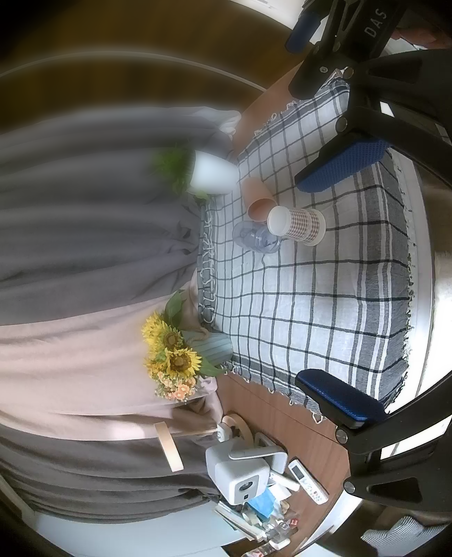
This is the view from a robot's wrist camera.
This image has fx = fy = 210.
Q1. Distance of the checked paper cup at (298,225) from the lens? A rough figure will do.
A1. approximately 343mm

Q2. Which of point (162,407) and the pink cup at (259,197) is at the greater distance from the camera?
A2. point (162,407)

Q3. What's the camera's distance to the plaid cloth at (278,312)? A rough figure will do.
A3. approximately 483mm

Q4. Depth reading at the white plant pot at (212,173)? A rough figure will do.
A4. approximately 584mm

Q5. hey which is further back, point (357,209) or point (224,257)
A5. point (224,257)

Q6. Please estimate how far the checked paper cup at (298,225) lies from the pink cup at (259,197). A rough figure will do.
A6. approximately 147mm

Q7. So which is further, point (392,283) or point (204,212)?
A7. point (204,212)

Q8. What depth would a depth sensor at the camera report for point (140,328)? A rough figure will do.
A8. approximately 655mm

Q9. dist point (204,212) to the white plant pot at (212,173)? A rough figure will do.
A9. approximately 212mm

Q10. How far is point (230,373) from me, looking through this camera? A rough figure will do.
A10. approximately 695mm

